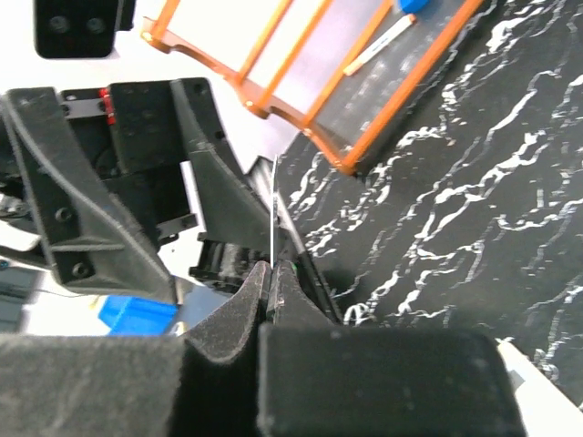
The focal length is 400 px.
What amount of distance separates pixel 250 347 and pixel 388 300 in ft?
1.258

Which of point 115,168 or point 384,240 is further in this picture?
point 384,240

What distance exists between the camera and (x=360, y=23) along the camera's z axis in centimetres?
62.6

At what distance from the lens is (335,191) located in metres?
0.576

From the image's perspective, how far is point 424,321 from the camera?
386 millimetres

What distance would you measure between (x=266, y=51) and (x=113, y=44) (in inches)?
15.88

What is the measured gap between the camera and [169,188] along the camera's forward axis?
24.8cm

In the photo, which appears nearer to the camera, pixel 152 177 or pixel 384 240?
pixel 152 177

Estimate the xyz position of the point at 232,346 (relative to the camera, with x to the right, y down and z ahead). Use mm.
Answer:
(-11, 23, 71)

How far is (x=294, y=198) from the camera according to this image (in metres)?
0.658

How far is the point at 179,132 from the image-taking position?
243mm

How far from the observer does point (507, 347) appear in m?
0.313

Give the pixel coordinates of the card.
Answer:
(271, 214)

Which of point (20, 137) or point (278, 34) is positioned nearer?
point (20, 137)

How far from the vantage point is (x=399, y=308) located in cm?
41.5

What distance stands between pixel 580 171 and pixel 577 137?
33 mm

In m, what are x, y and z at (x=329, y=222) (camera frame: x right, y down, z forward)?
(0.054, 0.006, 0.564)

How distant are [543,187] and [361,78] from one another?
1.113ft
